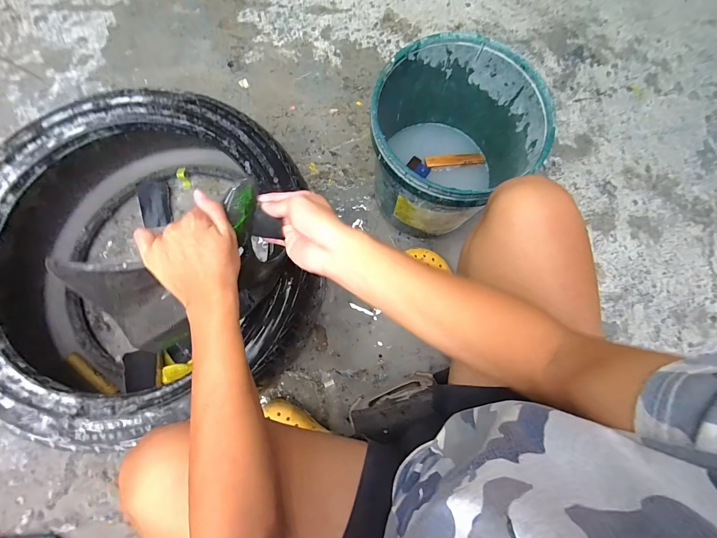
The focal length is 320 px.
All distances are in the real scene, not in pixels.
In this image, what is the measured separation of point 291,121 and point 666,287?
1.08 meters

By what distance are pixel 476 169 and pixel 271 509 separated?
0.76 metres

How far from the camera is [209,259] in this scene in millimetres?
331

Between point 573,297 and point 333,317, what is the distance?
536 millimetres

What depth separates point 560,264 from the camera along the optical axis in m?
0.35

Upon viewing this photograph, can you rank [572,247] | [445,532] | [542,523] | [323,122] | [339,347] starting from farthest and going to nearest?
[323,122] > [339,347] > [572,247] > [445,532] > [542,523]

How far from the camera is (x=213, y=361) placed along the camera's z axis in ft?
1.01

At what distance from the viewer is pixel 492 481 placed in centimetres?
19.1

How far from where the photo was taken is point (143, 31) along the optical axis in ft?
3.16

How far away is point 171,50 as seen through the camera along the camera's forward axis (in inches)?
37.58

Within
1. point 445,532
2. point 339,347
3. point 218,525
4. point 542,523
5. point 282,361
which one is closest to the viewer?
point 542,523

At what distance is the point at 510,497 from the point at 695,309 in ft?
3.24

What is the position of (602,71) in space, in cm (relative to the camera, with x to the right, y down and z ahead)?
(71.5, -57.8, 94.4)

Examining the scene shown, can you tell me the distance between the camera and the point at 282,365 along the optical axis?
23.50 inches

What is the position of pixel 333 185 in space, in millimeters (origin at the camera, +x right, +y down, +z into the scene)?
(-67, -224, 865)

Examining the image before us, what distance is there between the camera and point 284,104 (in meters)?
0.92

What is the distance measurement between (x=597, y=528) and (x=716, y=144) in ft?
4.10

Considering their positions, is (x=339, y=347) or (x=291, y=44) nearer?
(x=339, y=347)

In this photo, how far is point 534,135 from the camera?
59.1 cm

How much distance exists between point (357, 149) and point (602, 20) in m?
0.89

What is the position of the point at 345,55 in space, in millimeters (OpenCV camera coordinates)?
(-38, -637, 959)

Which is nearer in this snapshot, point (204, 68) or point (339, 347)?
point (339, 347)

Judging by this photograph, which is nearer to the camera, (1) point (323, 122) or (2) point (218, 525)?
(2) point (218, 525)
